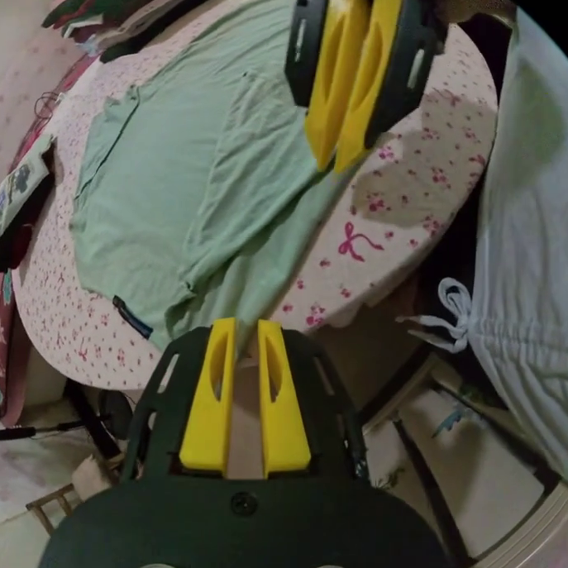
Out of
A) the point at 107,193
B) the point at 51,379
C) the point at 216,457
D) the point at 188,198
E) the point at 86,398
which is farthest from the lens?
the point at 86,398

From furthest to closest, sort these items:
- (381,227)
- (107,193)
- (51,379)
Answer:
(51,379) → (107,193) → (381,227)

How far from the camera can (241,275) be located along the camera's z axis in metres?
0.200

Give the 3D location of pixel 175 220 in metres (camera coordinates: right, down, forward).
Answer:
(-0.117, -0.074, 0.237)

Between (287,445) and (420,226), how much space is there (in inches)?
7.70

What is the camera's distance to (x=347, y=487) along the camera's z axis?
1.68 inches

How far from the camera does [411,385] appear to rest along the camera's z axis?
61.9 centimetres

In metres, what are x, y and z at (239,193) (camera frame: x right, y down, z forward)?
(-0.038, -0.083, 0.205)

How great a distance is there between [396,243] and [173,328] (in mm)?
224

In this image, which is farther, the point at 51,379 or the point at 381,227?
the point at 51,379

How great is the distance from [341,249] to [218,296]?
11.4cm

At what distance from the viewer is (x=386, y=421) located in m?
0.596

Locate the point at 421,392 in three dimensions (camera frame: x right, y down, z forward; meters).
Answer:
(0.414, 0.292, 0.573)

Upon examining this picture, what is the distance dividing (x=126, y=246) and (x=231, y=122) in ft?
0.638

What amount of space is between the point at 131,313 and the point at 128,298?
20mm

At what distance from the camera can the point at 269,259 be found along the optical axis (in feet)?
0.657

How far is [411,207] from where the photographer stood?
18.6 cm

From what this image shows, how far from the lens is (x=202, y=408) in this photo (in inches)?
2.59

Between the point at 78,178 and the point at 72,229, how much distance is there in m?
0.115

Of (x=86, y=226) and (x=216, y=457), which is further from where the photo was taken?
(x=86, y=226)

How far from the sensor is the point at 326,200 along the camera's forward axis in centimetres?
19.5

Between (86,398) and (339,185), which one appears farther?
(86,398)

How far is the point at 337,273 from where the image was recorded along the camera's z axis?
0.632 feet
